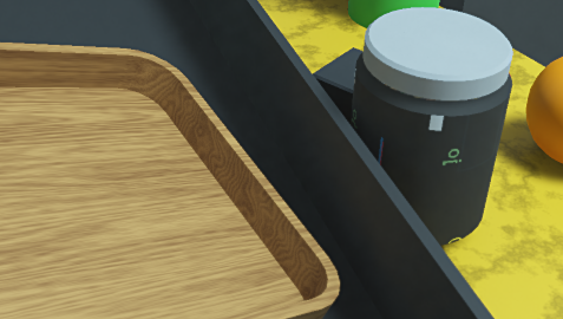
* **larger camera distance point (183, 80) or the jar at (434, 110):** Point (183, 80)
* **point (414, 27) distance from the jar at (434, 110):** 5 centimeters
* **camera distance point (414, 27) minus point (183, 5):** -26 centimeters
